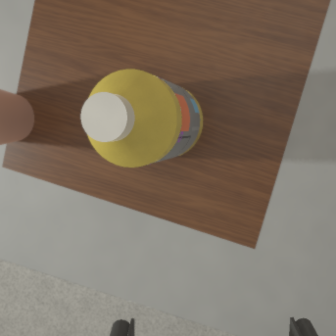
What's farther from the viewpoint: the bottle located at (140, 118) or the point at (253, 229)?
Of the pair the bottle located at (140, 118) and the point at (253, 229), the one farther out is the point at (253, 229).
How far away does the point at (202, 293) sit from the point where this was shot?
The point at (202, 293) sits 39.5 cm from the camera.
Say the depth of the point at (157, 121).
The point at (157, 121) sits 27.2 cm from the camera.
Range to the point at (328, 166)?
The distance between the lens and the point at (328, 166) is 35.3 cm.
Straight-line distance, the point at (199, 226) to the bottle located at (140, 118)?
The actual distance between the point at (199, 226) and the bottle located at (140, 118) is close to 16.1 cm.
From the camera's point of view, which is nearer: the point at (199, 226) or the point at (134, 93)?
Comparing the point at (199, 226) with the point at (134, 93), the nearer to the camera is the point at (134, 93).
